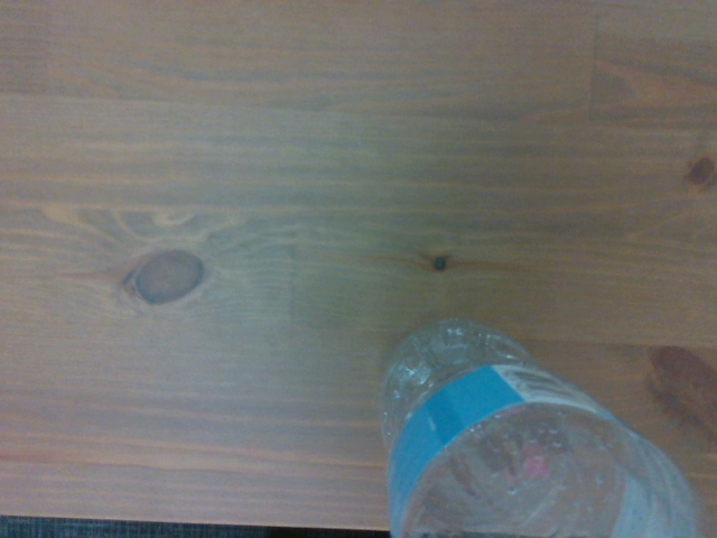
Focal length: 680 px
Input: Could you estimate how far the spot at pixel (506, 296) is from the camera in centimetres? Answer in JSON.
Output: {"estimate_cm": 28.4}
Input: what is distance of the spot at pixel (441, 50) to the camera
(in centimetres) Answer in JSON.
Output: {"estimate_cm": 27.7}
Input: How far off is the spot at pixel (607, 263) from whoever took this picture in centimetres? Answer in JSON.
Output: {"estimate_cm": 28.4}
Input: How much is the distance from the spot at pixel (483, 409) to the spot at pixel (441, 50) in centimetres? Answer in JSON.
Output: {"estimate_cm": 16.3}
Input: Which one is deeper in the image, the spot at pixel (412, 393) or the spot at pixel (15, 386)? Answer in JSON.
Output: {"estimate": "spot at pixel (15, 386)"}
Input: Is the spot at pixel (275, 386) at a shallower depth than the spot at pixel (483, 409)? Answer in JSON.
Output: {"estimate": false}
